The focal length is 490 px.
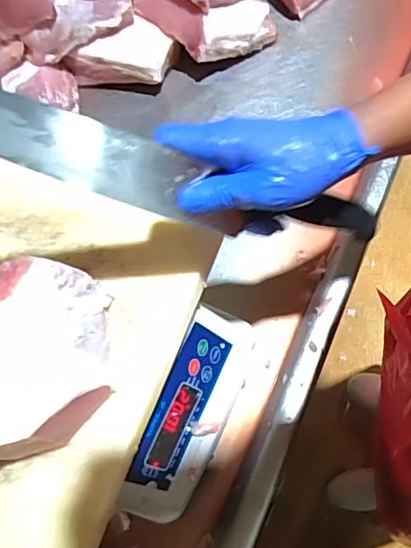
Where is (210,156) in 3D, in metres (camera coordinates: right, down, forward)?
(0.009, -0.079, 0.355)

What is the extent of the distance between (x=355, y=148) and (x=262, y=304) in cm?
31.8

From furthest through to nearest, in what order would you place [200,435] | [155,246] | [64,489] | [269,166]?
[200,435], [155,246], [64,489], [269,166]

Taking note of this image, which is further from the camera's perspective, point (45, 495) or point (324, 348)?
point (324, 348)

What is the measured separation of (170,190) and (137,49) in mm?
533

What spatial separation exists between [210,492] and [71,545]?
7.62 inches

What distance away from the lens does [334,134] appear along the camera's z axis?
1.096 ft

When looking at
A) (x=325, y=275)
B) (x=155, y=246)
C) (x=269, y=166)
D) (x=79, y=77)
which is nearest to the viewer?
(x=269, y=166)

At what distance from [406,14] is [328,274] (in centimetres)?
47.5

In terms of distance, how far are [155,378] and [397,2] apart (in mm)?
724

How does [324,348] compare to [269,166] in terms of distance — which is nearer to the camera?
[269,166]

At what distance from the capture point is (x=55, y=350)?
400mm

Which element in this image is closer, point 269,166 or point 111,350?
point 269,166

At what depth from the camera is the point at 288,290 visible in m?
0.620

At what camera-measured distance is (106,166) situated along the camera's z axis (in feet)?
1.171

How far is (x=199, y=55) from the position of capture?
29.39 inches

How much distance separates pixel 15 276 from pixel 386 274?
1.276 metres

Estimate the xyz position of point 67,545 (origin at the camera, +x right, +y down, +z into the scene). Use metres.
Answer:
(-0.101, 0.211, 0.393)

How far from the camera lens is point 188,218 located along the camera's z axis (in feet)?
1.242

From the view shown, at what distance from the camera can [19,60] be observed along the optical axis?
0.771 metres

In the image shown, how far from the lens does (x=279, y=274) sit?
0.627m

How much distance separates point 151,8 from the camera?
76.0 cm

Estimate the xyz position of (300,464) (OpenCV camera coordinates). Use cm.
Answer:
(27.0, 52.8, 128.7)
